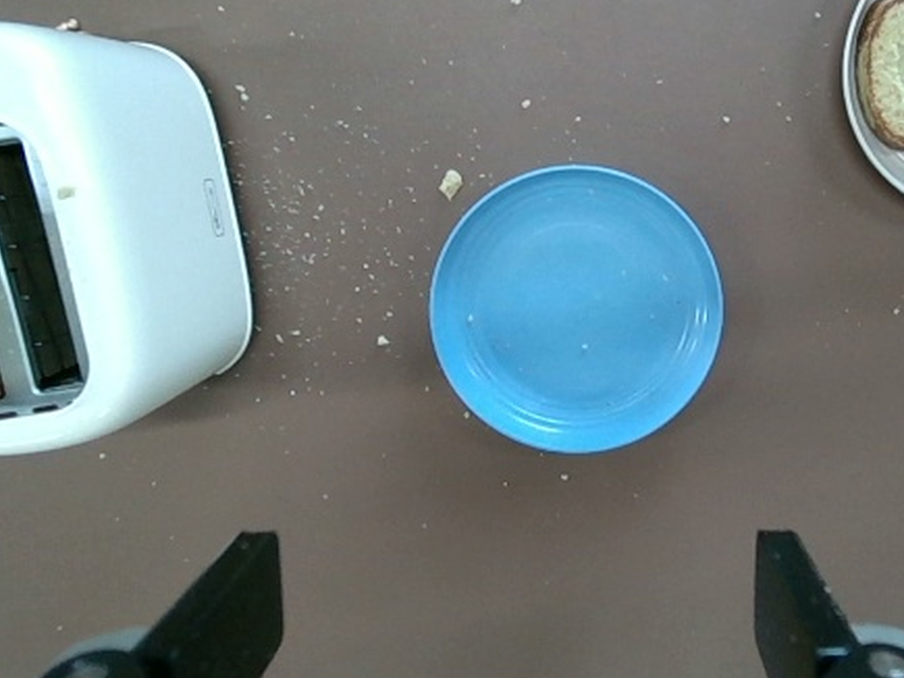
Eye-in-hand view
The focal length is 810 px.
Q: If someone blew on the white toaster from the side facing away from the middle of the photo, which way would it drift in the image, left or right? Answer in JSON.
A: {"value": "right"}
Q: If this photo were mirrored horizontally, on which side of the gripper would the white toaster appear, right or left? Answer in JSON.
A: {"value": "right"}
